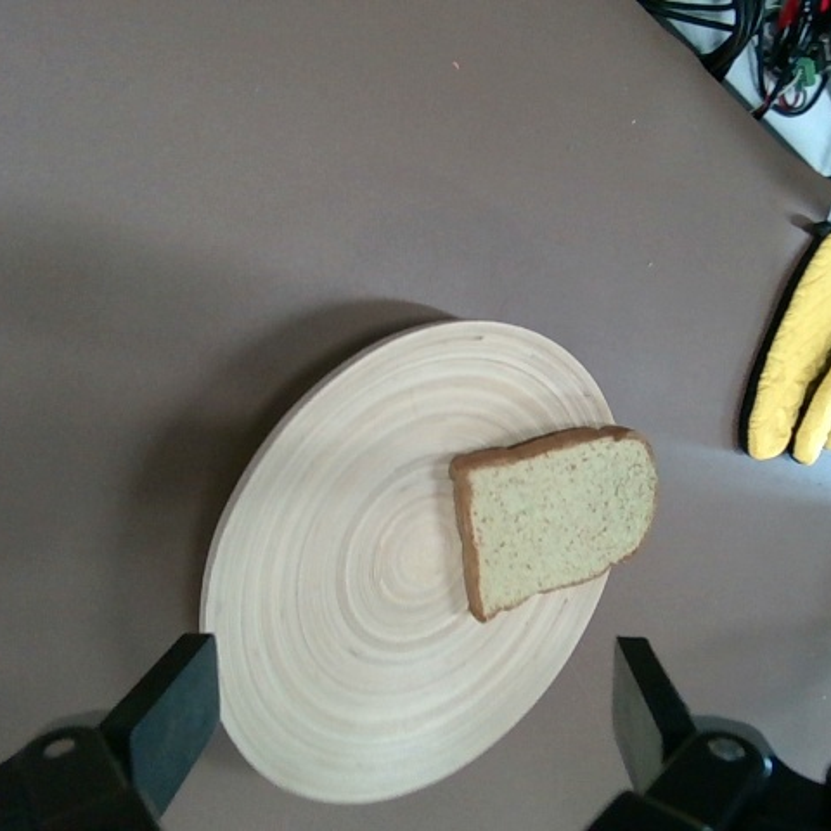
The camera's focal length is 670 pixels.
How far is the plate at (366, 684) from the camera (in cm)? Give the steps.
Real size: about 29.5 cm
Edges: (270, 778), (548, 341)
Size in the image = sqrt((548 - 270)^2 + (778 - 341)^2) = 518 px
Depth = focal length * real size / size in the image = 670 * 29.5 / 518 = 38.2 cm
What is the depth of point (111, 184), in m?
0.282
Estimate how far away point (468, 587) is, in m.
0.452
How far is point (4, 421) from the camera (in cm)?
27.9
